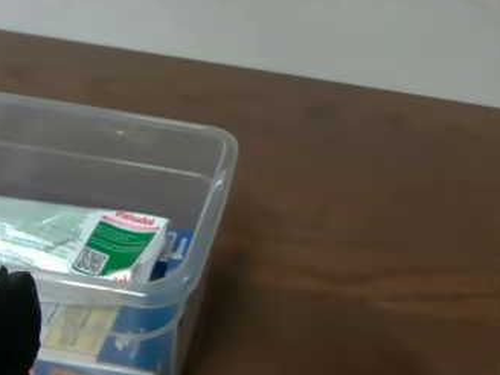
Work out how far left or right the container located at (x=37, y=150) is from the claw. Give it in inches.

Left: 5.9 in.

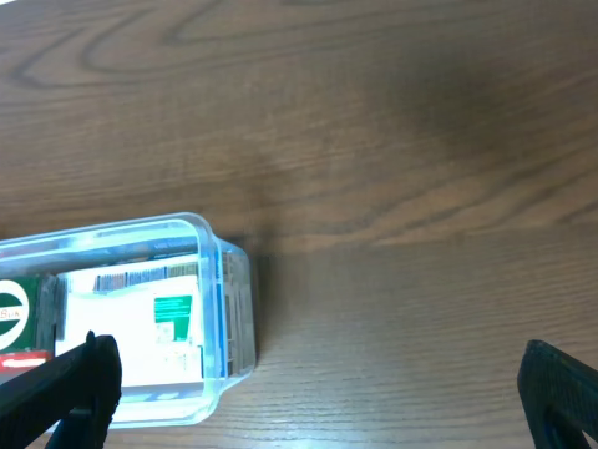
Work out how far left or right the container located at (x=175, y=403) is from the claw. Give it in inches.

Left: 4.0 in.

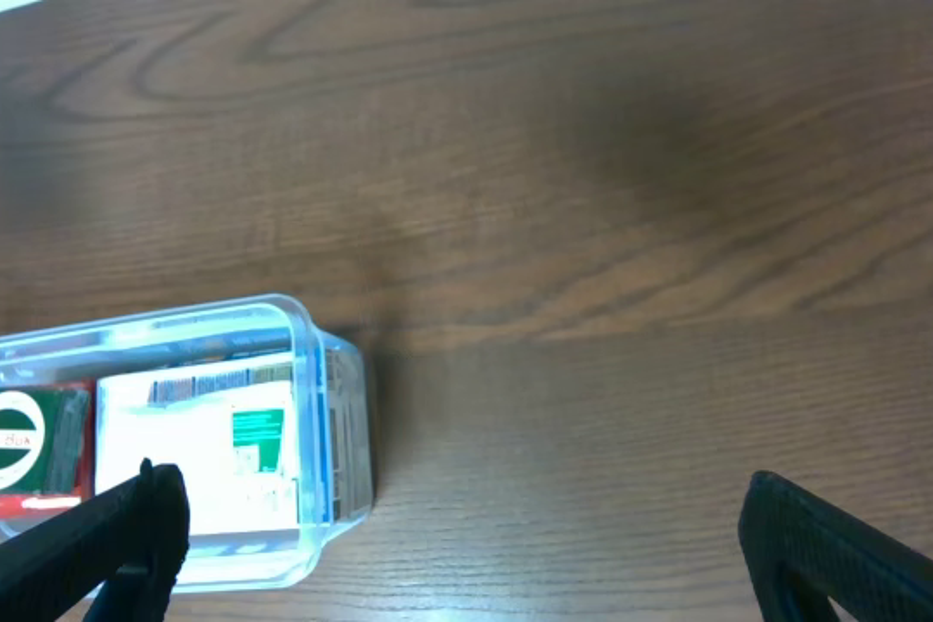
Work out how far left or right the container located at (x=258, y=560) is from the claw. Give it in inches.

Left: 4.2 in.

